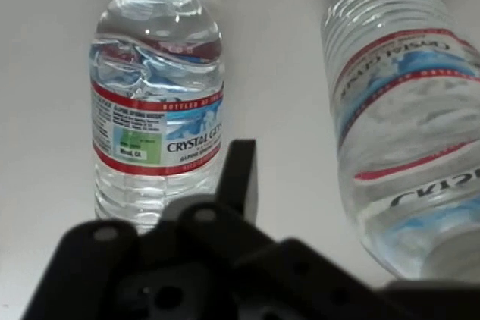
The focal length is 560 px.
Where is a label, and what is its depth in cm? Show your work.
Location: (153, 137)
Edge pixels: (92, 126), (220, 134)
Size in pixels = √((220 − 92)² + (134 − 126)²) = 128 px
Real size ≈ 5.9 cm
Depth = focal length × real size ÷ size in pixels = 560 × 5.9 ÷ 128 = 25.8 cm
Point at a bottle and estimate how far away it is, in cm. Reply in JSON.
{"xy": [443, 167], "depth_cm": 14.7}
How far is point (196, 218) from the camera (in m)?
0.11
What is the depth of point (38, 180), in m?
0.34
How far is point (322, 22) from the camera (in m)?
0.30
